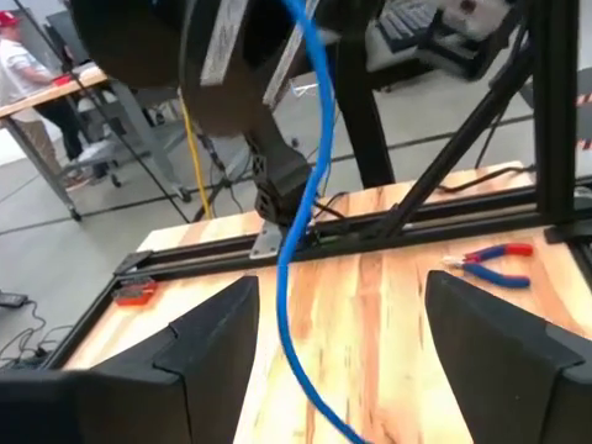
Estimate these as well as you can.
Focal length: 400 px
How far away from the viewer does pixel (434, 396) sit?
Approximately 37.9 centimetres
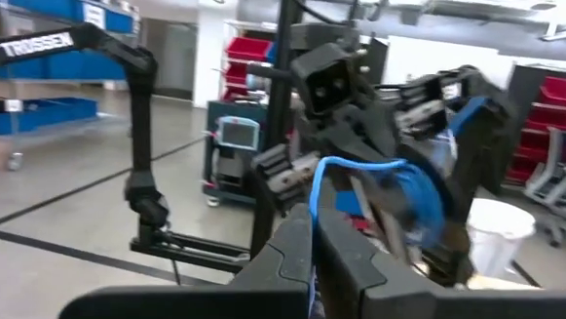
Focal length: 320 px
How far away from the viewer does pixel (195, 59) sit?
Approximately 578.9 centimetres
